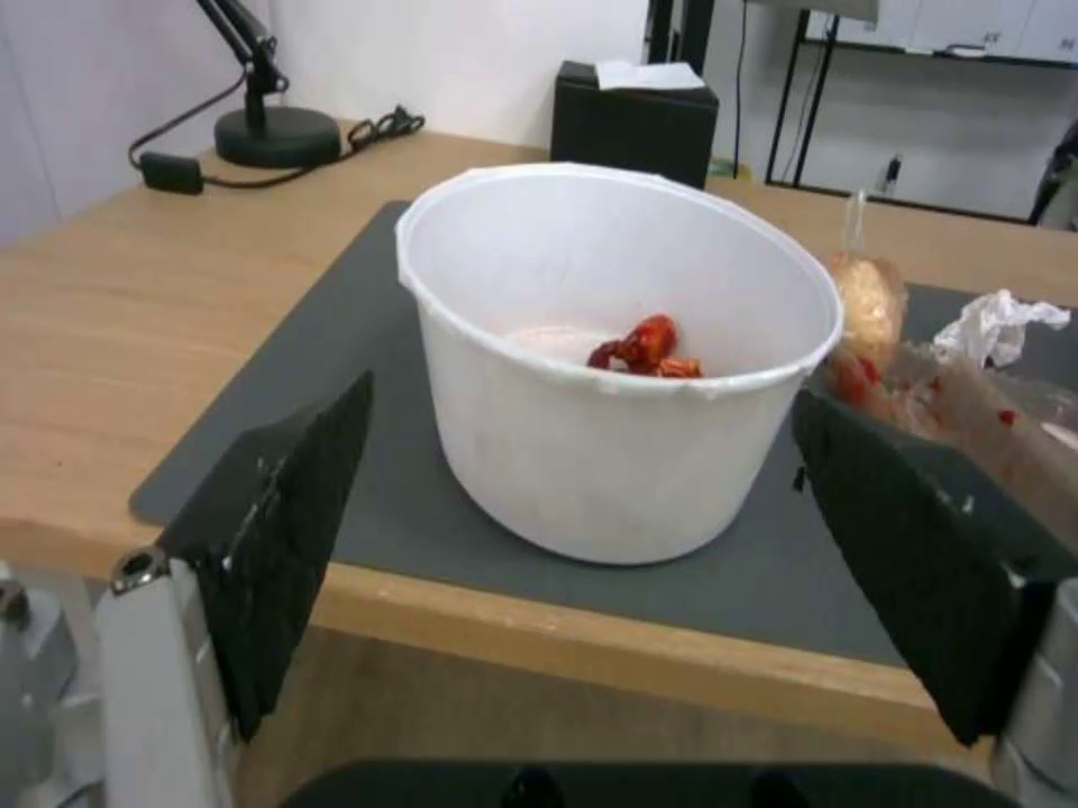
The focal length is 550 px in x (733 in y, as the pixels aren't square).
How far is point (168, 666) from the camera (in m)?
0.064
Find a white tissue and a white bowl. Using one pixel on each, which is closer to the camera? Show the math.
White tissue: pixel (989, 327), depth ≈ 44.3 cm
White bowl: pixel (608, 467), depth ≈ 24.1 cm
Compare the depths: 24.1 < 44.3
Closer to the camera: white bowl
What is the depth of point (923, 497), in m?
0.085
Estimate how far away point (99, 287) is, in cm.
42.1
